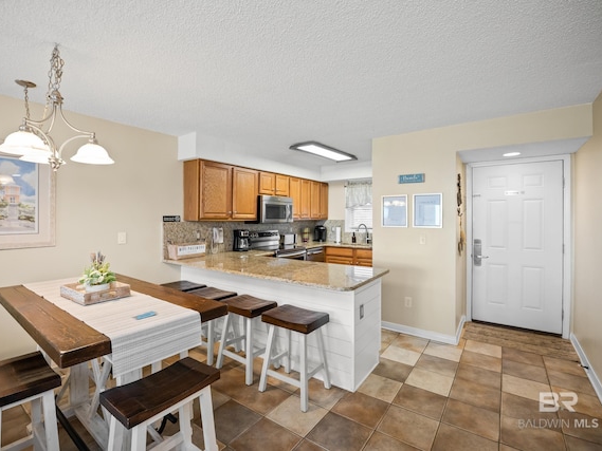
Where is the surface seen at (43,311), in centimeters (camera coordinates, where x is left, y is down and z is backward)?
(147, 49, -165)

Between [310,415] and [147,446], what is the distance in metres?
1.04

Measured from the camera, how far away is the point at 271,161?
4.81m

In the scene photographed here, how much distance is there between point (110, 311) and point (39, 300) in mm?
578

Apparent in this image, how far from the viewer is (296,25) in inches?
63.0

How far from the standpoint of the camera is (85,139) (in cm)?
296

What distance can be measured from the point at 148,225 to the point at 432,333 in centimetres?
350

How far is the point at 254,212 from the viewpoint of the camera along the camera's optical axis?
4.51m

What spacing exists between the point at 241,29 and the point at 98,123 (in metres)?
2.22

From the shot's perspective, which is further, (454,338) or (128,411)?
(454,338)

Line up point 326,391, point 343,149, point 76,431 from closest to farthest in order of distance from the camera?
1. point 76,431
2. point 326,391
3. point 343,149

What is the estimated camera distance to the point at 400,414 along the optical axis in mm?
2146

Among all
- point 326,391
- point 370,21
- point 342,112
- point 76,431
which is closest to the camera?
point 370,21

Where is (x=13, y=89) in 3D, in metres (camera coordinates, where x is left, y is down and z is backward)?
(2.29, -1.09, -2.30)

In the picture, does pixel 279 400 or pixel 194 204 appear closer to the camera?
pixel 279 400

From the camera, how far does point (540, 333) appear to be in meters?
3.68

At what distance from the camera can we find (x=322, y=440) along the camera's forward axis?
1878mm

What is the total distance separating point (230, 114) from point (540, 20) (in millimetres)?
2352

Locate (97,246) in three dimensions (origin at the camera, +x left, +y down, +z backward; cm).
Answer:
(210, 22, -301)

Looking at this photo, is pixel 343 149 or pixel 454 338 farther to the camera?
pixel 343 149

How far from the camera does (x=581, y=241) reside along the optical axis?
122 inches

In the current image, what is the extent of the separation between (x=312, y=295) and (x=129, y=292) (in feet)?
4.58

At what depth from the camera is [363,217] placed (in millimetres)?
6076
